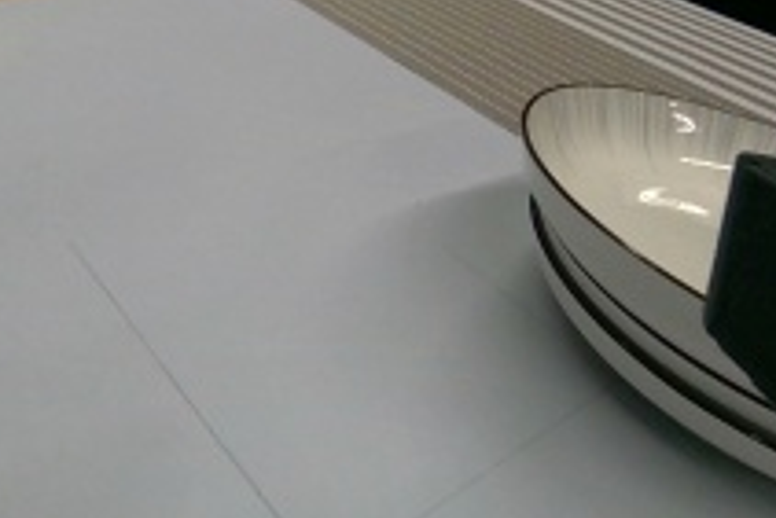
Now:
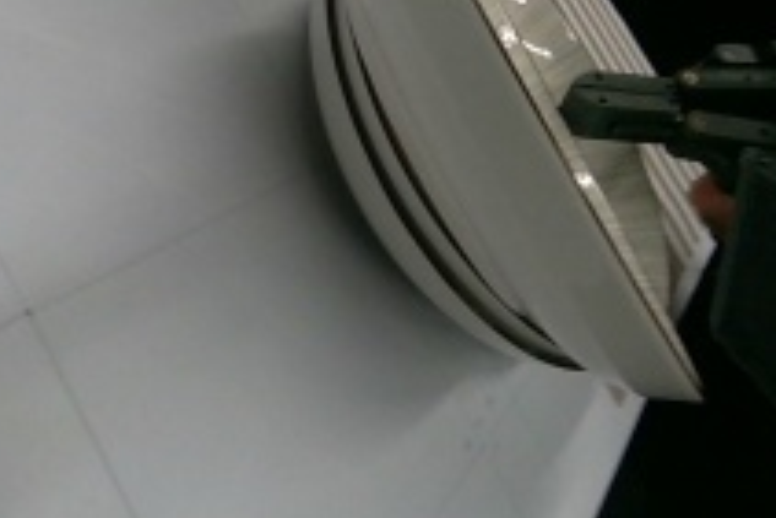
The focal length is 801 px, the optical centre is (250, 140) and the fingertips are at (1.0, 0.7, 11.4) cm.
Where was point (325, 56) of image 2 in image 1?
[554, 278]
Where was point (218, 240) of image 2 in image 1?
[514, 474]
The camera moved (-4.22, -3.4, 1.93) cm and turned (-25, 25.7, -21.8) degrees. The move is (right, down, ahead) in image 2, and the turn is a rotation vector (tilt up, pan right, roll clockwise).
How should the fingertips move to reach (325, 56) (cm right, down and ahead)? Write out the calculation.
Same point in image 1: (554, 278)
Lens distortion: small
Without the rotation = (554, 278) rotated by (25, -25.7, 21.8) degrees = (182, -42)
Shift in x = 182 − 325 = -143 px
Pixels from centre = 182 − 250 = -68 px
Depth = (focal length × move right − pixels from centre × move ahead) ÷ shift = (801 × (-4.22) − (-68) × 1.93) ÷ (-143) = (-3380.22 − (-131.24)) ÷ (-143) = -3248.98 ÷ (-143) = 22.7 cm
Right of the camera = (x − centre x) × depth ÷ focal length = (325 − 250) × 22.7 ÷ 801 = 2.1 cm
Down from the camera = (y − centre y) × depth ÷ focal length = (56 − 140) × 22.7 ÷ 801 = -2.4 cm
Offset = (right, down, depth) − fingertips = (2.1, -2.4, 22.7) − (1.0, 0.7, 11.4) = (1.1, -3.1, 11.3) cm
Between the fingers? no
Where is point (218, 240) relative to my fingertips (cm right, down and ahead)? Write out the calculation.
Same point in image 1: (514, 474)
Lens distortion: small
Without the rotation = (514, 474) rotated by (25, -25.7, 21.8) degrees = (77, 107)
Shift in x = 77 − 218 = -141 px
Pixels from centre = 77 − 250 = -173 px
Depth = (focal length × move right − pixels from centre × move ahead) ÷ shift = (801 × (-4.22) − (-173) × 1.93) ÷ (-141) = (-3380.22 − (-333.89)) ÷ (-141) = -3046.33 ÷ (-141) = 21.6 cm
Right of the camera = (x − centre x) × depth ÷ focal length = (218 − 250) × 21.6 ÷ 801 = -0.9 cm
Down from the camera = (y − centre y) × depth ÷ focal length = (240 − 140) × 21.6 ÷ 801 = 2.7 cm
Offset = (right, down, depth) − fingertips = (-0.9, 2.7, 21.6) − (1.0, 0.7, 11.4) = (-1.9, 2.0, 10.2) cm
Between the fingers? no
